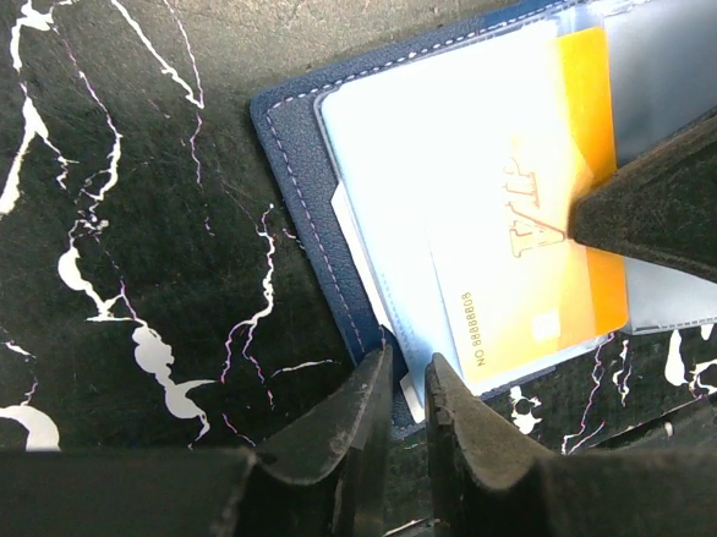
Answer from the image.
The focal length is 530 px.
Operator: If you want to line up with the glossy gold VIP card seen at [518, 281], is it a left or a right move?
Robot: right
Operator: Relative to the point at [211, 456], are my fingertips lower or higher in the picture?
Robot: higher
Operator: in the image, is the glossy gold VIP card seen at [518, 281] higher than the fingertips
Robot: yes
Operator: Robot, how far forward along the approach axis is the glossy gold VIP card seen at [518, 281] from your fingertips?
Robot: about 17 millimetres
